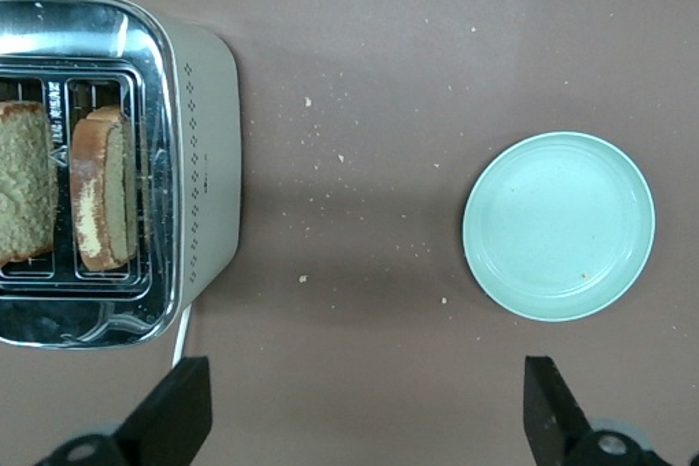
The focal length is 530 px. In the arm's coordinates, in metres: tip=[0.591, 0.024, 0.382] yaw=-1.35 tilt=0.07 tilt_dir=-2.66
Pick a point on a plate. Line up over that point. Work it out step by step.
Plate: at (558, 221)
Where the gripper would land: (386, 168)
Offset right in the picture ≈ 0.179 m
Offset up in the picture ≈ -0.059 m
Picture right, in the arm's axes = (cos(yaw), sin(yaw)) = (cos(-1.35), sin(-1.35)) = (0.219, -0.976)
Picture up, in the arm's axes = (-sin(yaw), cos(yaw)) = (0.976, 0.219)
Move = offset right · picture right + offset up · picture up = 0.179 · (0.219, -0.976) + (-0.059) · (0.976, 0.219) = (-0.018, -0.188) m
Goal = tip + move = (0.591, 0.024) + (-0.018, -0.188) = (0.573, -0.164) m
Distance to move = √((-0.018)² + (-0.188)²) = 0.189 m
Lined up before moving (within 0.02 m)? 0.189 ≥ 0.02, so no
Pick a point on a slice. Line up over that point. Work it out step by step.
Slice: at (7, 170)
Where the gripper would land: (386, 168)
Offset right in the picture ≈ -0.244 m
Offset up in the picture ≈ 0.034 m
Picture right, in the arm's axes = (cos(yaw), sin(yaw)) = (cos(-1.35), sin(-1.35)) = (0.219, -0.976)
Picture up, in the arm's axes = (-sin(yaw), cos(yaw)) = (0.976, 0.219)
Move = offset right · picture right + offset up · picture up = -0.244 · (0.219, -0.976) + 0.034 · (0.976, 0.219) = (-0.020, 0.246) m
Goal = tip + move = (0.591, 0.024) + (-0.020, 0.246) = (0.571, 0.270) m
Distance to move = √((-0.020)² + 0.246²) = 0.247 m
Lined up before moving (within 0.02 m)? 0.247 ≥ 0.02, so no
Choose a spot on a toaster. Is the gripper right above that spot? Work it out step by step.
Toaster: at (62, 47)
Where the gripper would land: (386, 168)
Offset right in the picture ≈ -0.208 m
Offset up in the picture ≈ 0.113 m
Picture right, in the arm's axes = (cos(yaw), sin(yaw)) = (cos(-1.35), sin(-1.35)) = (0.219, -0.976)
Picture up, in the arm's axes = (-sin(yaw), cos(yaw)) = (0.976, 0.219)
Move = offset right · picture right + offset up · picture up = -0.208 · (0.219, -0.976) + 0.113 · (0.976, 0.219) = (0.065, 0.228) m
Goal = tip + move = (0.591, 0.024) + (0.065, 0.228) = (0.656, 0.252) m
Distance to move = √(0.065² + 0.228²) = 0.237 m
Lined up (within 0.02 m)? 0.237 ≥ 0.02, so no
